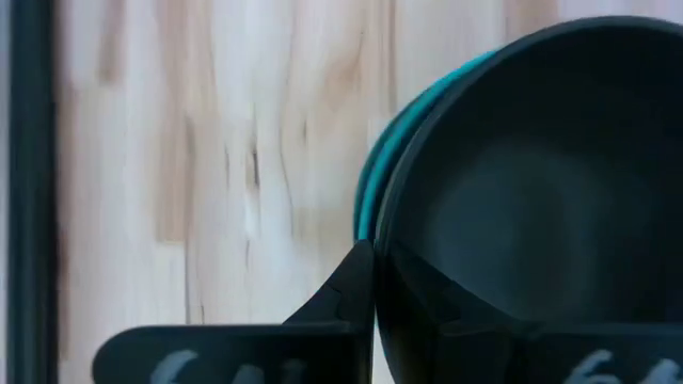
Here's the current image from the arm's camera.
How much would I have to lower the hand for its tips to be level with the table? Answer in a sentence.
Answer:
The fingertips are 13.6 cm off the table.
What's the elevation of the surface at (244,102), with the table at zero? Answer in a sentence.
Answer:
The surface at (244,102) is 0.0 cm above the table.
